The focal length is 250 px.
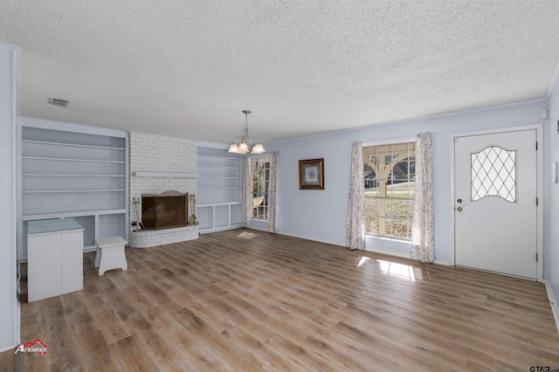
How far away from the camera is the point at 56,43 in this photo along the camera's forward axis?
2.14 meters

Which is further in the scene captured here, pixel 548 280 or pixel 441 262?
pixel 441 262

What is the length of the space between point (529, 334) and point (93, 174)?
7.39m

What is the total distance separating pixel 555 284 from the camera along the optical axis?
290 centimetres

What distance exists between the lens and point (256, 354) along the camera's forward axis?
6.78 ft

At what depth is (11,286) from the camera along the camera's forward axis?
2.15 meters

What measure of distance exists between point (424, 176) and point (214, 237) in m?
4.96

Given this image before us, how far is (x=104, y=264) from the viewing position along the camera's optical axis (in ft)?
12.8

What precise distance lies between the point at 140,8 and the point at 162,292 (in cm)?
307

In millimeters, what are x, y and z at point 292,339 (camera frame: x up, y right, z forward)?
(-1383, 114, 2271)

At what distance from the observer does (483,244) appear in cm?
398

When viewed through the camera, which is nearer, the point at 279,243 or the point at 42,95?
the point at 42,95

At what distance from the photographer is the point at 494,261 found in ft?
12.8

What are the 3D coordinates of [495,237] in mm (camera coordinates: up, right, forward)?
(-788, 3336, 3885)

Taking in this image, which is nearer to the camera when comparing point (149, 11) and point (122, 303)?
point (149, 11)

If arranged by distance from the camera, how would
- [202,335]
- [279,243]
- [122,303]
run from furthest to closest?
[279,243], [122,303], [202,335]

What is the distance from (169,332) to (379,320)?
208 cm

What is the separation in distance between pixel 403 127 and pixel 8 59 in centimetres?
540

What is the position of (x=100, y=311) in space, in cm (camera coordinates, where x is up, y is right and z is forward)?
(-138, -197, 277)

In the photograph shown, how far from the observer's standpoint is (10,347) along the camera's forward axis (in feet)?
7.04

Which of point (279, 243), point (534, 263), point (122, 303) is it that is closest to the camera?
point (122, 303)

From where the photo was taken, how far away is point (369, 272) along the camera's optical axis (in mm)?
3971

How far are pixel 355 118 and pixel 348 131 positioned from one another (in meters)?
1.06
